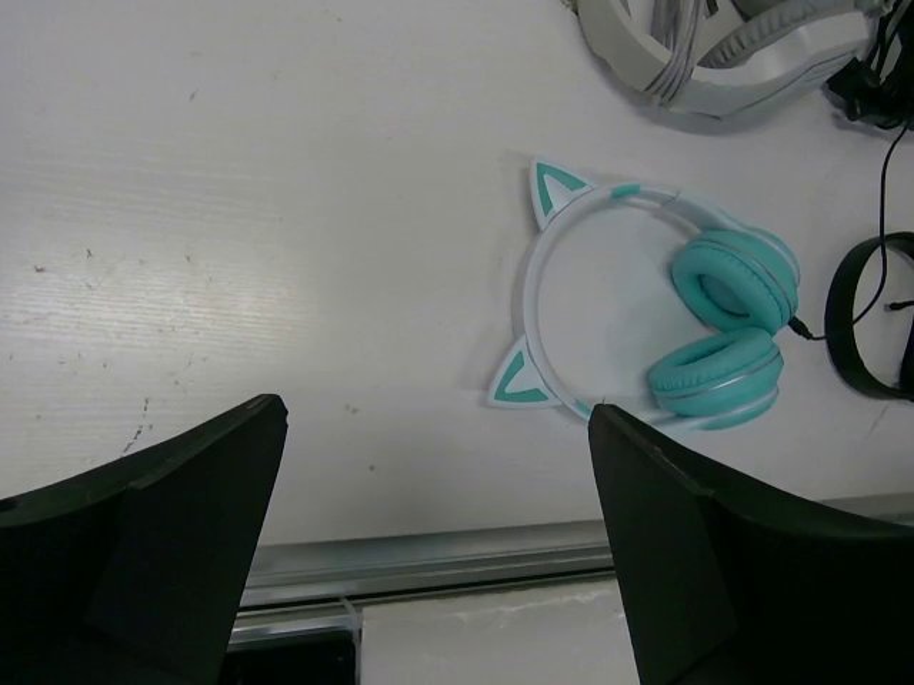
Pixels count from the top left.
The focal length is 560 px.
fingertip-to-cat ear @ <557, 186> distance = 27.4 cm
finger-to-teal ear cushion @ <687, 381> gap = 27.7 cm
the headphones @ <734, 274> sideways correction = right 19.0 cm
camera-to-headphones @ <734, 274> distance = 37.4 cm
